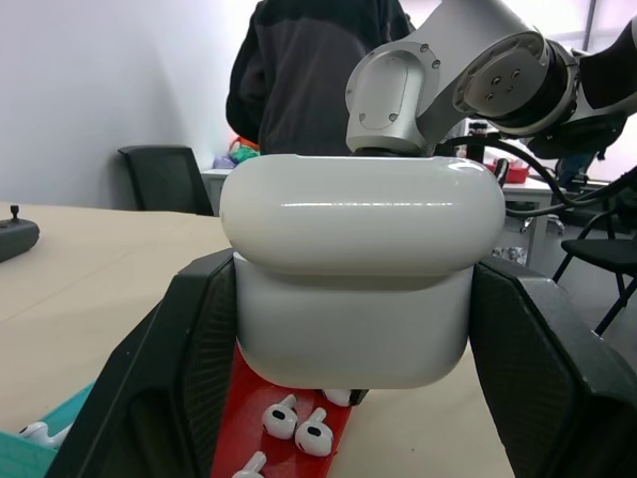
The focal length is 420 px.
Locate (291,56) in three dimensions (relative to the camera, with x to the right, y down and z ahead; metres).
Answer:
(-0.061, -0.408, 0.937)

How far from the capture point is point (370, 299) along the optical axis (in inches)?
3.40

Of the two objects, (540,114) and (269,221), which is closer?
(269,221)

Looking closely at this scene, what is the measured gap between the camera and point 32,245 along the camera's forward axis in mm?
617

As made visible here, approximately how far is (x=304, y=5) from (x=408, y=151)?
83.3 cm

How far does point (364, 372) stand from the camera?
88mm

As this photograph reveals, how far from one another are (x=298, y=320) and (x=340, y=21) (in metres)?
0.956

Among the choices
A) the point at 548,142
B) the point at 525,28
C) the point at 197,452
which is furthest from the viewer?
the point at 548,142

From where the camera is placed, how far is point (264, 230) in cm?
7.6

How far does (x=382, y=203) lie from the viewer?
0.076 meters

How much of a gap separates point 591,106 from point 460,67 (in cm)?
13.0

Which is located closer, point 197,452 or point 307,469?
point 197,452

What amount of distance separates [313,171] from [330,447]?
215 mm

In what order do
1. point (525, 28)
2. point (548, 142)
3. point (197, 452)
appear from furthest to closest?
point (548, 142), point (525, 28), point (197, 452)

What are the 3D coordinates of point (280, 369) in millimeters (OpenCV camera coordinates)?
(-8, 28, 90)

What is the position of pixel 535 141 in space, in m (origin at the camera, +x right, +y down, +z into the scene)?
(0.163, -0.073, 0.312)

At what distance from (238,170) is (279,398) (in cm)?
24.1

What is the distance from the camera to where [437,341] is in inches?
3.44

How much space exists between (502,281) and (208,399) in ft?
0.189

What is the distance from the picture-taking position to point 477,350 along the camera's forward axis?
0.090 metres

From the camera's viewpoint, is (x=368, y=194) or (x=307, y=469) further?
(x=307, y=469)

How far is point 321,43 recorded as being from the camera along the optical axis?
3.007 ft

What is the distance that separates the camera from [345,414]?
0.920ft
